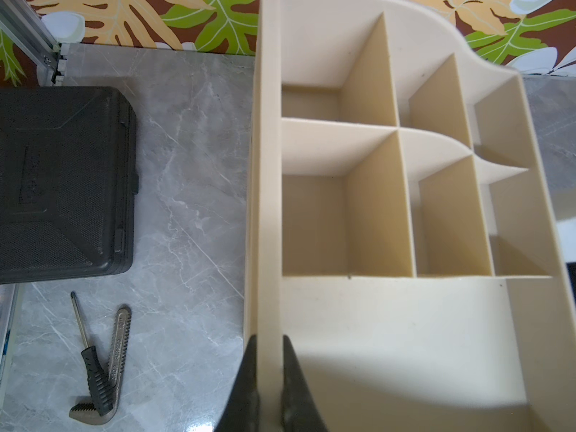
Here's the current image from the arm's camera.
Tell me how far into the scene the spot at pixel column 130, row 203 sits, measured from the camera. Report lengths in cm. 31.5 cm
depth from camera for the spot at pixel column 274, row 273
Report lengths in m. 0.079 m
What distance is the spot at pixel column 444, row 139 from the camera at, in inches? 5.3 in
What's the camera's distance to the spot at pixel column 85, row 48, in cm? 36.8 cm
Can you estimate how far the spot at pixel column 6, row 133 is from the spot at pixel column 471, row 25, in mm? 703 mm
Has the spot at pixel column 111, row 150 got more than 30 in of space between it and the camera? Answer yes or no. no
